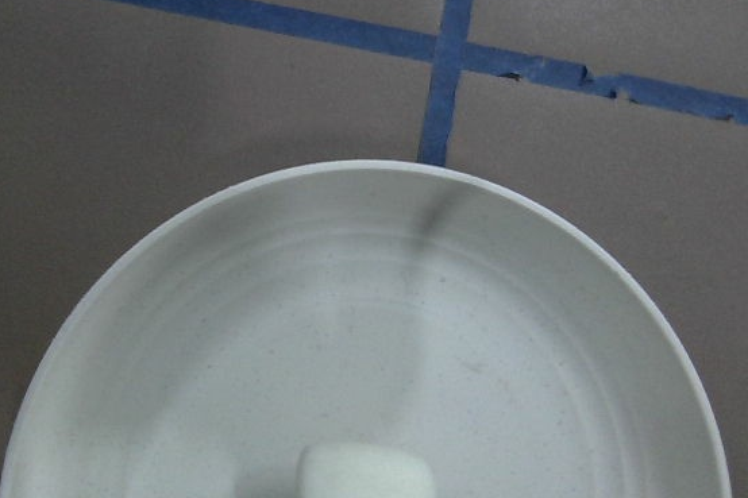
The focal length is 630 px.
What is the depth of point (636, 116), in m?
0.214
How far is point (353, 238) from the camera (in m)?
0.195
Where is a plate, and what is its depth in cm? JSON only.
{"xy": [404, 305], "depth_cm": 19.9}
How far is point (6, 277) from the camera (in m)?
0.200
